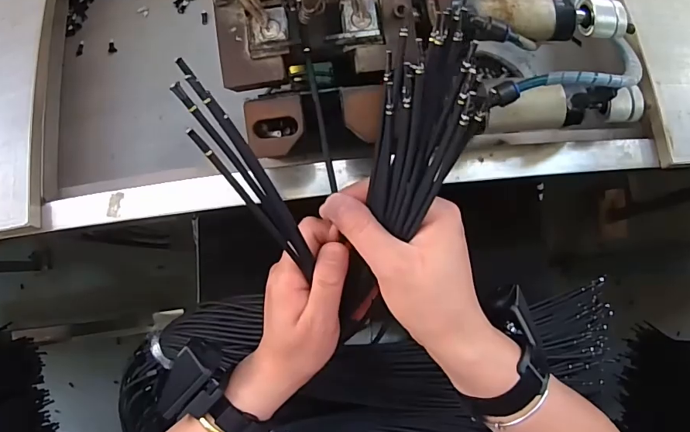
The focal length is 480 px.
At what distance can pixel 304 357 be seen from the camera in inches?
12.21

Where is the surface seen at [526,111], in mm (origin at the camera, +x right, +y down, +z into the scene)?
(121, -70, 294)

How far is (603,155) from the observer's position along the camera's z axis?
33.9cm

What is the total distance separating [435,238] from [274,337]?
0.416ft

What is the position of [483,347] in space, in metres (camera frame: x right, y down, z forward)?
(0.087, 0.080, 0.277)

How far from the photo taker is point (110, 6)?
45.5 cm

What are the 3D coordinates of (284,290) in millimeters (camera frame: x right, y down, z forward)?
(-39, 48, 303)

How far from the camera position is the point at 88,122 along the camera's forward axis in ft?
1.410

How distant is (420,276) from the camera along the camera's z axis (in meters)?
0.266

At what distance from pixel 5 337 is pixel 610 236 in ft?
4.328

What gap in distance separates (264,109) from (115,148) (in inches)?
9.09

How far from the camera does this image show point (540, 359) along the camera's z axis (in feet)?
0.948

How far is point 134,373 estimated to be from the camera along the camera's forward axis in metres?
0.529

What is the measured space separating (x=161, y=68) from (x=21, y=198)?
201mm

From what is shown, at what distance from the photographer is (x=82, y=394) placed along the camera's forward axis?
1.019 metres

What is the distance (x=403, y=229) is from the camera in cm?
27.4
